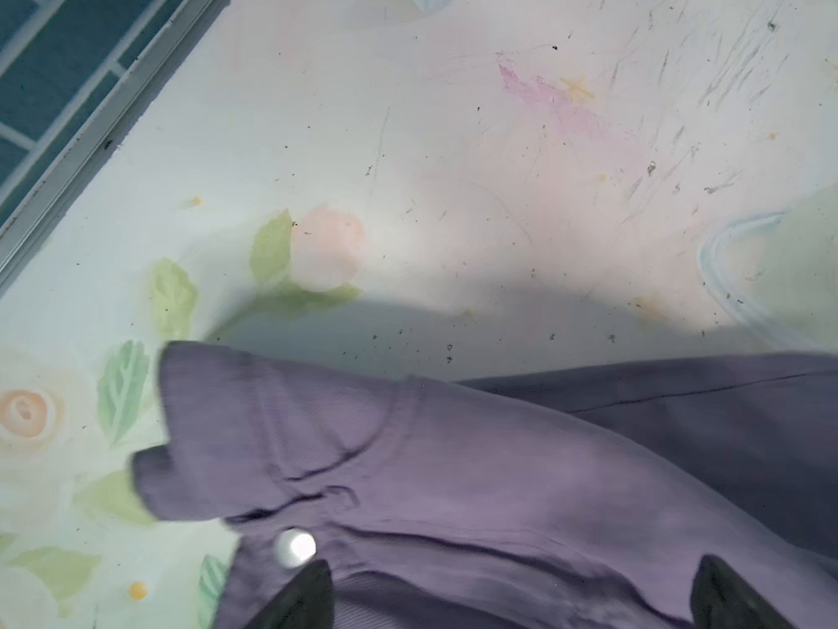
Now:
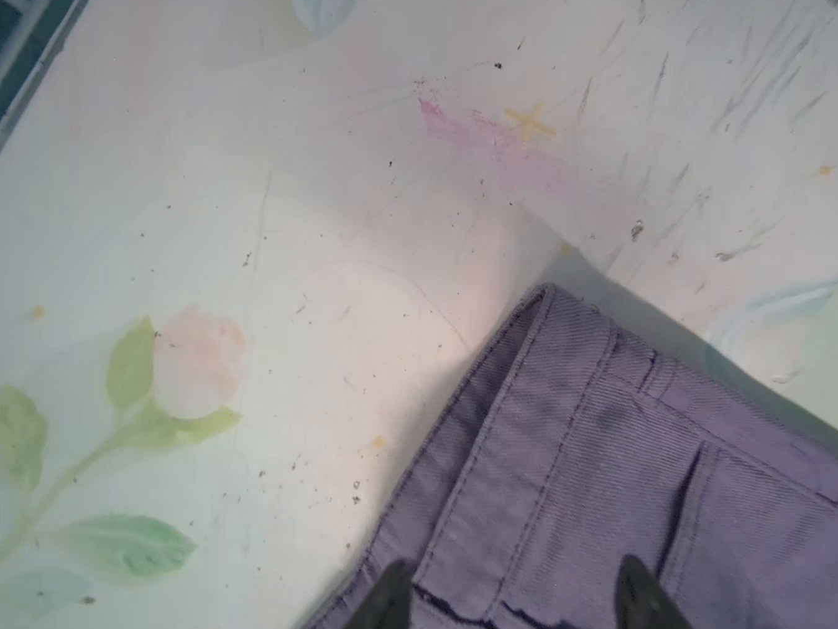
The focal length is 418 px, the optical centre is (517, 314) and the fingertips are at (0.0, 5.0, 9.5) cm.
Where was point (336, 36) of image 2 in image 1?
[440, 16]
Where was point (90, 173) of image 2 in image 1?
[245, 96]
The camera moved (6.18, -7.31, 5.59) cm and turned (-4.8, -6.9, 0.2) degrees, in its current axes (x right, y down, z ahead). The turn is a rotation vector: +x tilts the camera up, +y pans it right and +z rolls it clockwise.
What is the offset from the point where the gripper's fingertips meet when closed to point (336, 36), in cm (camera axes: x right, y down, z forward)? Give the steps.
Match in image 1: (440, 16)
Lens distortion: small
With the camera's turn undone = (440, 16) rotated by (4.8, 6.9, -0.2) degrees = (487, -35)
Disparity in x = 487 - 336 = 151 px
Pixels from centre = 487 - 517 = -30 px
Depth = (focal length · move right - pixels from centre · move ahead) / disparity = (418 · 6.18 - (-30) · 5.59) / 151 = (2583.24 - (-167.7)) / 151 = 2750.94 / 151 = 18.2 cm
Right of the camera ≈ -7.9 cm
Down from the camera ≈ -11.4 cm
From the fingertips = (right, down, depth) - fingertips = (-7.9, -11.4, 18.2) - (0.0, 5.0, 9.5) = (-7.9, -16.4, 8.7) cm
Would the fingertips close on that exact spot? no
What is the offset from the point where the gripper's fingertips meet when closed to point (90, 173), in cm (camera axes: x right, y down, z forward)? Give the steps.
Match in image 1: (245, 96)
Lens distortion: small
With the camera's turn undone = (245, 96) rotated by (4.8, 6.9, -0.2) degrees = (300, 67)
Disparity in x = 300 - 90 = 210 px
Pixels from centre = 300 - 517 = -217 px
Depth = (focal length · move right - pixels from centre · move ahead) / disparity = (418 · 6.18 - (-217) · 5.59) / 210 = (2583.24 - (-1213.03)) / 210 = 3796.27 / 210 = 18.1 cm
Right of the camera ≈ -18.5 cm
Down from the camera ≈ -5.8 cm
From the fingertips = (right, down, depth) - fingertips = (-18.5, -5.8, 18.1) - (0.0, 5.0, 9.5) = (-18.5, -10.8, 8.6) cm
Would the fingertips close on that exact spot? no
